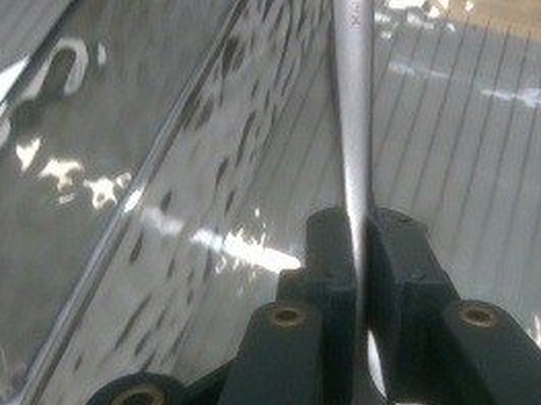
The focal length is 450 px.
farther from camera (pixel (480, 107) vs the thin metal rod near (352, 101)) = pixel (480, 107)
